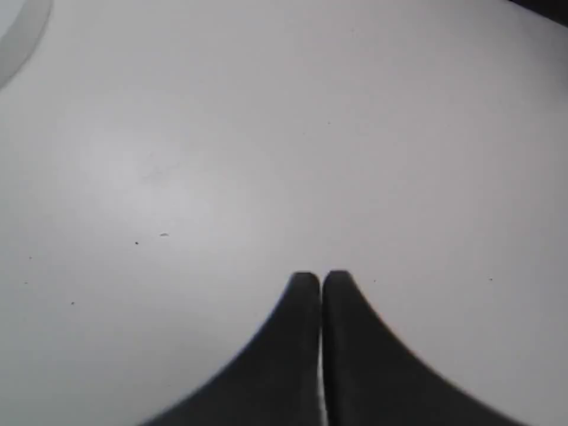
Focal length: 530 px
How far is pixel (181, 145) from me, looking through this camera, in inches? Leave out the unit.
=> 10.2
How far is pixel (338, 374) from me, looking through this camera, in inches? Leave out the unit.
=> 3.1
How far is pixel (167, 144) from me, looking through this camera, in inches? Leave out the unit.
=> 10.2
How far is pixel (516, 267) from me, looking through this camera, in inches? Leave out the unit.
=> 11.4
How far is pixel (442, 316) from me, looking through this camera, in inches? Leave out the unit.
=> 11.0
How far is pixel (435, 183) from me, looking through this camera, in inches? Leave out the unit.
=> 11.3
